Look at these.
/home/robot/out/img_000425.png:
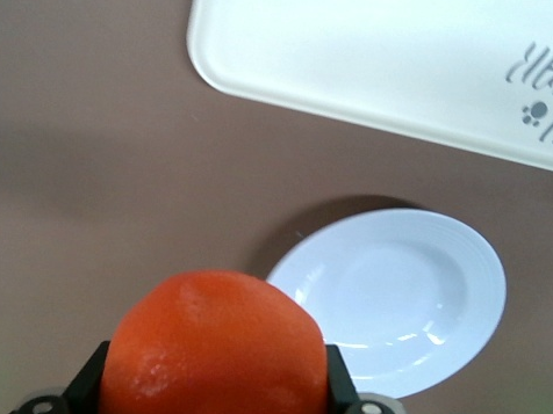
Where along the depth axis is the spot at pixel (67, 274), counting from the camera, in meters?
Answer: 0.385 m
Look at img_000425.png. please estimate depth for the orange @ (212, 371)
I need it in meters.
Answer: 0.117 m
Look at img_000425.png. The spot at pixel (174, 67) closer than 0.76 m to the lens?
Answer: Yes
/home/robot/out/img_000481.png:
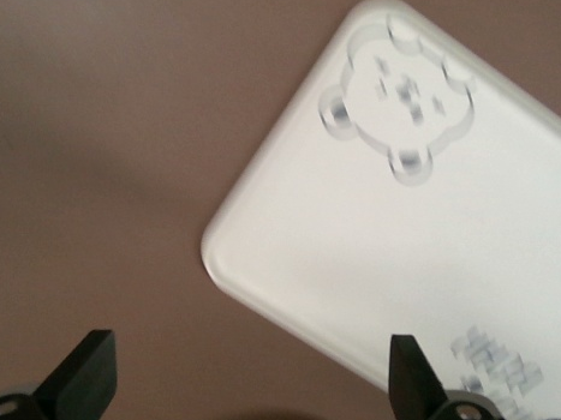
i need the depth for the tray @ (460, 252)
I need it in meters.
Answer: 0.392 m
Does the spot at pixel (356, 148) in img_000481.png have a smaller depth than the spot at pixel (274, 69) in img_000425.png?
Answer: No
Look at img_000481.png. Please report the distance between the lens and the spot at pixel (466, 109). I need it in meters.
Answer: 0.376 m
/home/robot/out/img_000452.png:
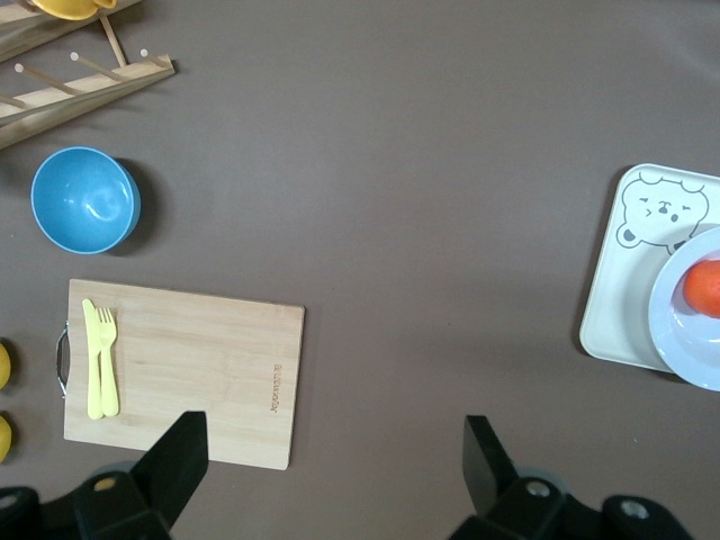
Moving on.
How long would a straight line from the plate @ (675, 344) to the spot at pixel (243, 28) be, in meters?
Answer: 0.722 m
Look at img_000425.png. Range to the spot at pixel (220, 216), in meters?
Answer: 0.375 m
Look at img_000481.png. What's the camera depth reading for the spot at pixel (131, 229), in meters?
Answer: 0.381 m
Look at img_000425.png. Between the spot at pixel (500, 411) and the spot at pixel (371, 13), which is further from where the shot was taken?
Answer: The spot at pixel (500, 411)
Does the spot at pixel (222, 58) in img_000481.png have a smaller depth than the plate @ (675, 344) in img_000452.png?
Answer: Yes
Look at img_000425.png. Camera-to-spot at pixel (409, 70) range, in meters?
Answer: 0.330 m
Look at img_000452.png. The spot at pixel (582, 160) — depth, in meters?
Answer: 0.577 m
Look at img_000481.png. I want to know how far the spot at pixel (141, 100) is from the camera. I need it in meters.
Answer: 0.366 m
